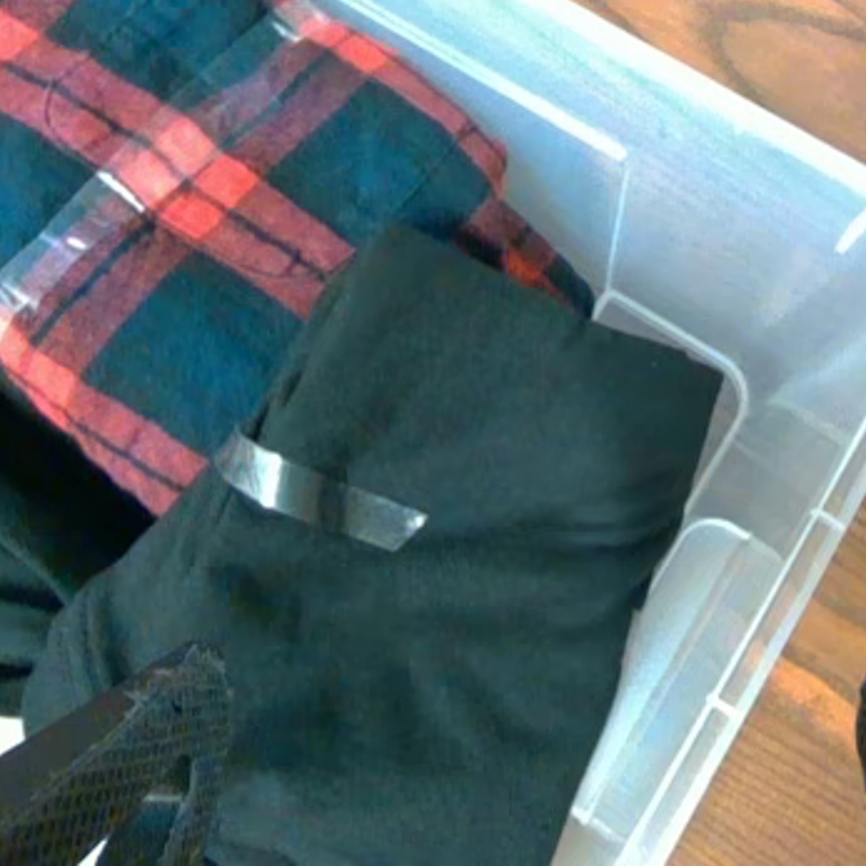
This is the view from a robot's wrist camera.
Figure out whether the dark cloth at [425, 657] lies left or right of the hand.
left

how far is the dark cloth at [425, 657] in front of gripper along the direction its pointing
(in centimetres) Round it. Number only.
9

